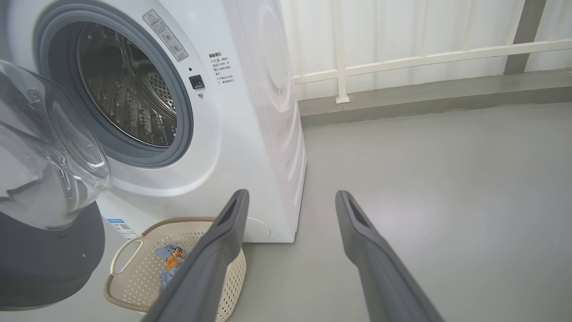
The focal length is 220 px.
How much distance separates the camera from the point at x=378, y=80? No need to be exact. 128 centimetres
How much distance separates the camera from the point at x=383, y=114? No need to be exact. 112 centimetres
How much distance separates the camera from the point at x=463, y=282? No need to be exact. 46 centimetres
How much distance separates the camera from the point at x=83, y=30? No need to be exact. 44 centimetres
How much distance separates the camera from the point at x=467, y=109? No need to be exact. 102 centimetres
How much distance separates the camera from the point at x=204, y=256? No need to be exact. 7 centimetres
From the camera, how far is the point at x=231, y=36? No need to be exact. 32 centimetres
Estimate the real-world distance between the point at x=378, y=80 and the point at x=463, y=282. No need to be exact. 116 centimetres
